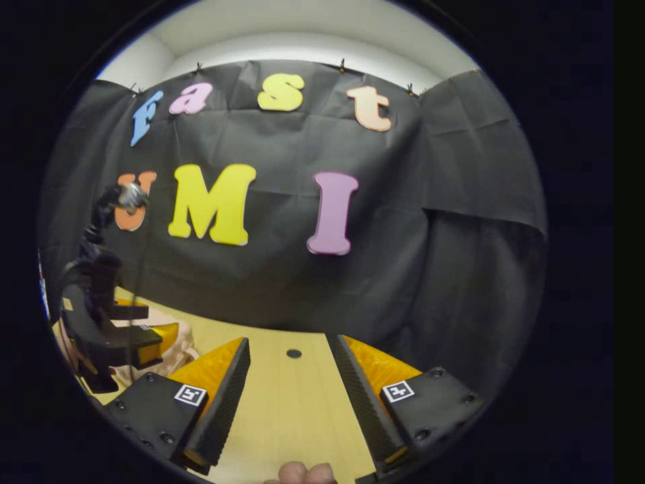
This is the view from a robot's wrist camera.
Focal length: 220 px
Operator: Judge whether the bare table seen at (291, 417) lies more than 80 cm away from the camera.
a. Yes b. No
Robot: b
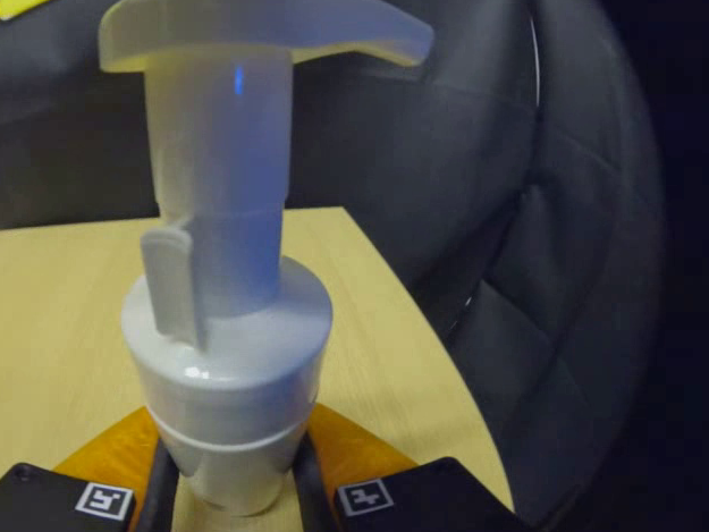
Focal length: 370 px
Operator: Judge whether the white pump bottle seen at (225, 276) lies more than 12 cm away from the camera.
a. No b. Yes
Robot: a
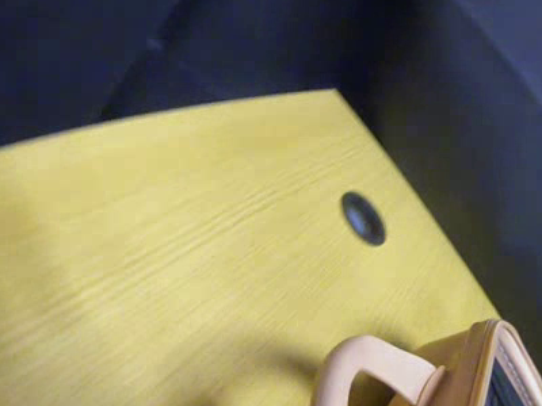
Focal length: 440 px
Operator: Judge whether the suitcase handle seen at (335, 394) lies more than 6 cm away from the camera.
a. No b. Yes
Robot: b
